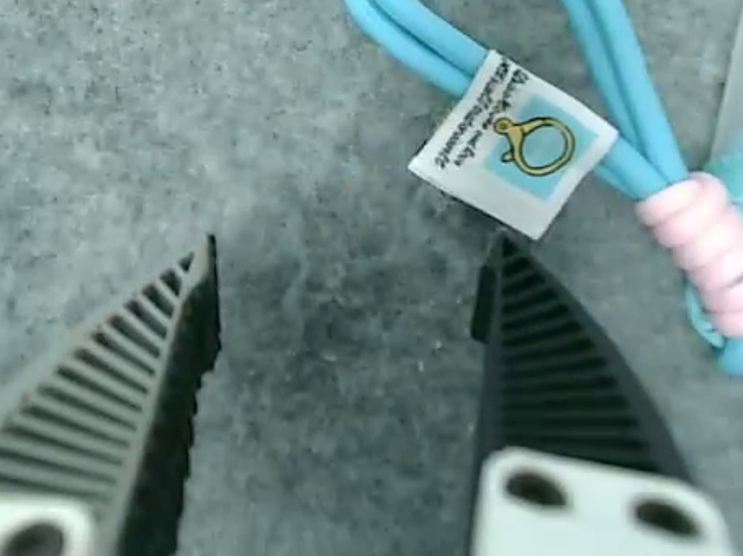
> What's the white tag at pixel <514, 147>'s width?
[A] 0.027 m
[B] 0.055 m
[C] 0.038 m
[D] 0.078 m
A
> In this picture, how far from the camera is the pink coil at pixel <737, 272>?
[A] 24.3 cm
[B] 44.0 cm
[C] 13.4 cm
C
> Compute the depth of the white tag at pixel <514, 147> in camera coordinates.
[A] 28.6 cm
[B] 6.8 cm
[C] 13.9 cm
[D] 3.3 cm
C
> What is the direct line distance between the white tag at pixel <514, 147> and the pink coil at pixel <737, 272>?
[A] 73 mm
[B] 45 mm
B
